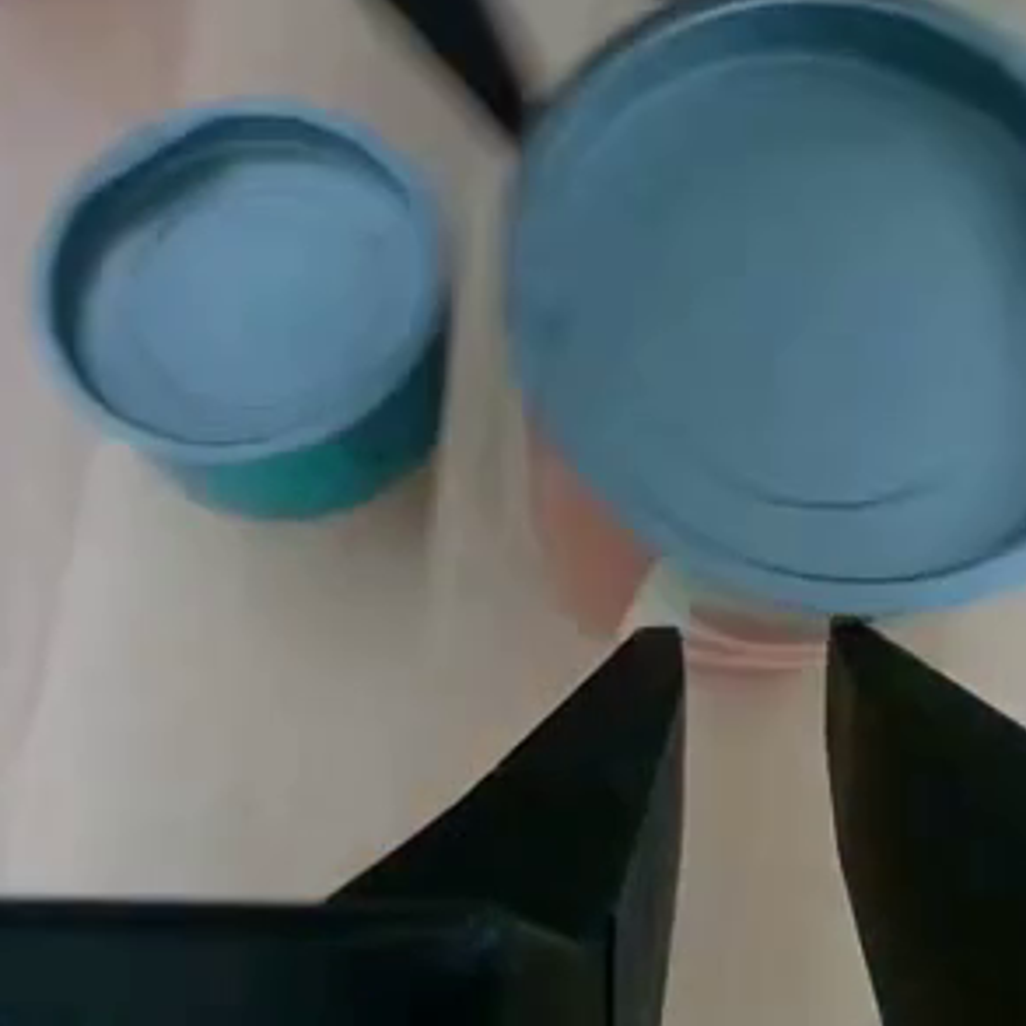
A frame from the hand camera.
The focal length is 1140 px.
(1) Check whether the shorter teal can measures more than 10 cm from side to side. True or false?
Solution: false
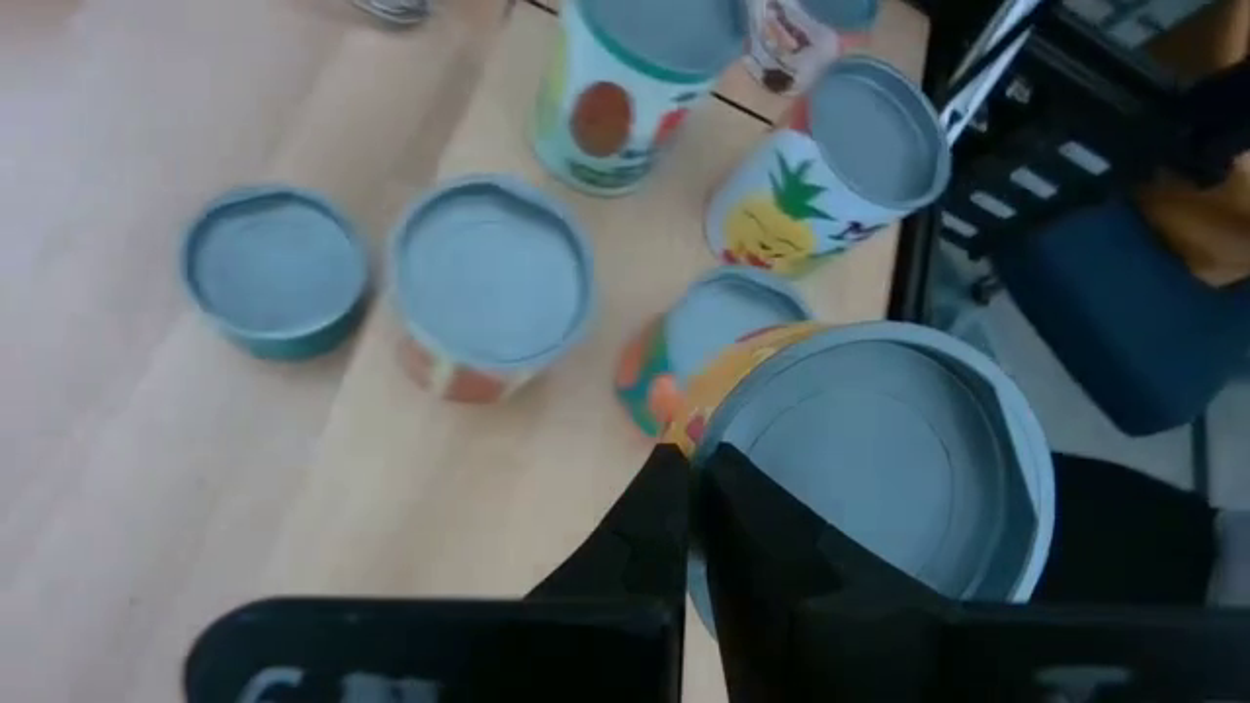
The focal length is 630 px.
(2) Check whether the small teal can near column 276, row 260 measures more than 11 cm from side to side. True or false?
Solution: false
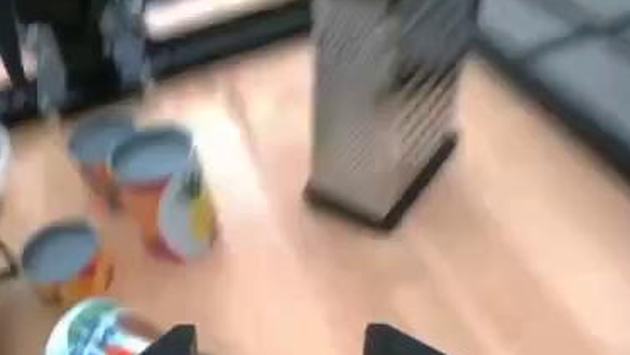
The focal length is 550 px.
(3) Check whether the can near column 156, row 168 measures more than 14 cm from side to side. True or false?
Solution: false
